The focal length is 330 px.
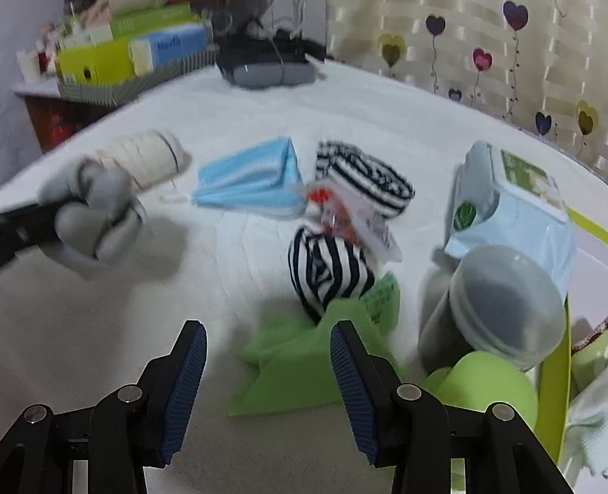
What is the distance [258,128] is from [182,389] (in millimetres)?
317

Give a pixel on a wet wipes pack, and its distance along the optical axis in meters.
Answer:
(514, 208), 0.176 meters

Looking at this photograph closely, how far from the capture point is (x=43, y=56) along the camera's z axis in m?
0.63

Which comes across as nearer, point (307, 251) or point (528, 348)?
point (528, 348)

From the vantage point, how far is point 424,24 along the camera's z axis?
518 mm

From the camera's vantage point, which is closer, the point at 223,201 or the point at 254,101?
the point at 223,201

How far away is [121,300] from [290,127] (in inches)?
10.19

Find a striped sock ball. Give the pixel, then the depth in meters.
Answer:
[330,273], 0.179 meters

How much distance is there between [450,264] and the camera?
228 mm

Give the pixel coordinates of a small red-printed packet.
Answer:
(342,213)

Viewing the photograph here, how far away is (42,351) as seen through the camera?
0.486ft

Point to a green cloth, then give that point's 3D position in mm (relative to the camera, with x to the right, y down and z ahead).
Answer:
(295, 363), at (-3, 54, 146)

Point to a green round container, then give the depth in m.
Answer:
(482, 388), 0.105 m

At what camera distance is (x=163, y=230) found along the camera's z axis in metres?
0.23

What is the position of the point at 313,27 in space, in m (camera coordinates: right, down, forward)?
(0.040, -0.538, 0.686)

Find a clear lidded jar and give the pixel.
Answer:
[498, 310]

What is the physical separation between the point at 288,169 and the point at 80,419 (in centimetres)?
18.8

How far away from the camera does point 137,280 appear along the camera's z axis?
0.643 feet

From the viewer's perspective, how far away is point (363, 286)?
17.7 cm

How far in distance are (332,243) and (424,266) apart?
79 millimetres

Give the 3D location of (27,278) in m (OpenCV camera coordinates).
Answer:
(-0.205, 0.025, 0.183)

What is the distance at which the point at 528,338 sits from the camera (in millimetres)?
122

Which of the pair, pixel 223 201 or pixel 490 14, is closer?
pixel 223 201
